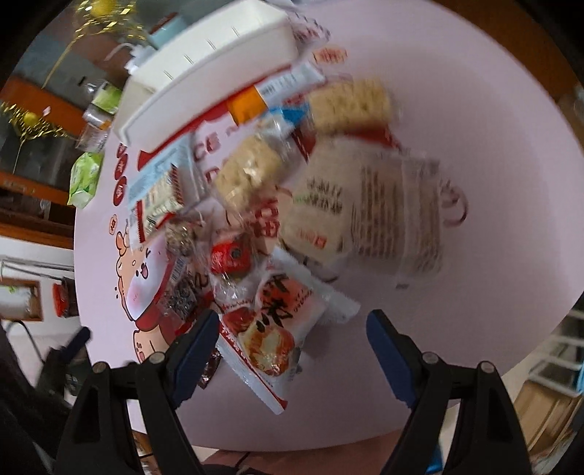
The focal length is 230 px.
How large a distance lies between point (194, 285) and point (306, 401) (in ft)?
0.574

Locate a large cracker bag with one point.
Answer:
[365, 212]

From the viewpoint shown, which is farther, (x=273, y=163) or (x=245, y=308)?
(x=273, y=163)

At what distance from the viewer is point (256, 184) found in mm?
201

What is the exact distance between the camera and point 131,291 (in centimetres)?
27.7

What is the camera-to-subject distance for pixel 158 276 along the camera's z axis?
0.259m

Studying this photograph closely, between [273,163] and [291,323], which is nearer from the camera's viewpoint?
[291,323]

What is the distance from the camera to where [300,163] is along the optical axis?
21.7 centimetres

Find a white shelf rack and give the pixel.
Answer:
(558, 361)

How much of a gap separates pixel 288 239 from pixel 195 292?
124 millimetres

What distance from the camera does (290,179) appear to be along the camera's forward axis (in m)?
0.218

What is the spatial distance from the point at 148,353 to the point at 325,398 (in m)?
0.259

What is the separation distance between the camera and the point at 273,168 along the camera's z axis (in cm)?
19.6

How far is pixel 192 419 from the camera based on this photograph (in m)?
0.223

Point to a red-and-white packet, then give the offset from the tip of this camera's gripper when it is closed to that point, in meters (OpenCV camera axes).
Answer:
(270,329), offset (-0.016, 0.015, 0.011)

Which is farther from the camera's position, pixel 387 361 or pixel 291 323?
pixel 291 323

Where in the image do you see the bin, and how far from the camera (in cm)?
(204, 73), 20.5 cm

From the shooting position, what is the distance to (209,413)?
21.7 cm

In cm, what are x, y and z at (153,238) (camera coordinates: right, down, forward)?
(-19.7, -1.8, 27.1)

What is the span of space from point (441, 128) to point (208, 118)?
30.8cm

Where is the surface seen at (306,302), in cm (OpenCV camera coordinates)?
(0.9, 3.6, 15.7)
